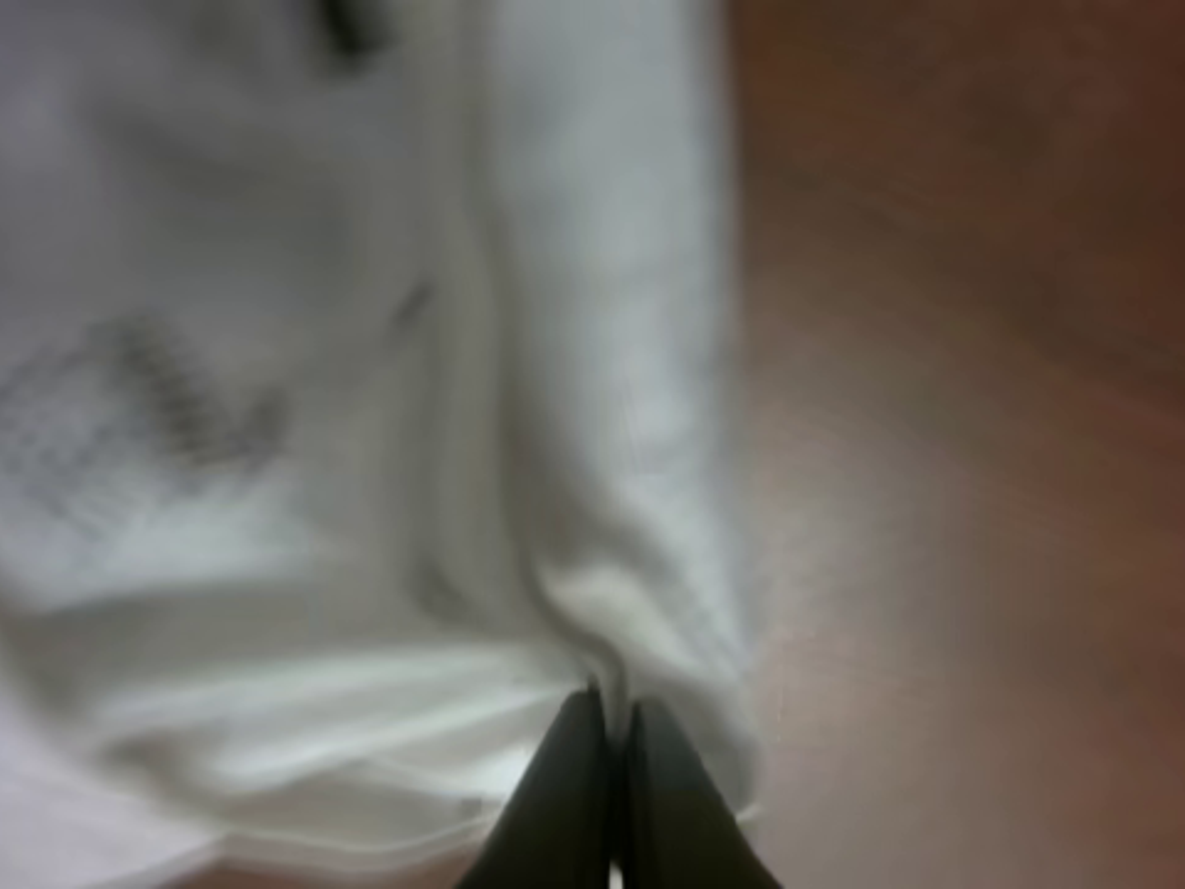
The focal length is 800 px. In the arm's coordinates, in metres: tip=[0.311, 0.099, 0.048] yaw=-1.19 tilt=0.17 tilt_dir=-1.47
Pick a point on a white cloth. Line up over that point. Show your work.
White cloth: at (282, 495)
Going straight down, the gripper lands at: (563, 502)
Gap right in the picture ≈ -0.046 m
Gap up in the picture ≈ 0.006 m
Picture right, in the arm's axes = (cos(yaw), sin(yaw)) = (cos(-1.19), sin(-1.19)) = (0.372, -0.928)
Picture up, in the arm's axes = (-sin(yaw), cos(yaw)) = (0.928, 0.372)
Move = gap right × picture right + gap up × picture up = -0.046 × (0.372, -0.928) + 0.006 × (0.928, 0.372) = (-0.012, 0.045) m
Goal = tip + move = (0.311, 0.099) + (-0.012, 0.045) = (0.299, 0.144) m
Distance to move = √((-0.012)² + 0.045²) = 0.047 m
Lined up before moving (within 0.02 m)? 0.047 ≥ 0.02, so no
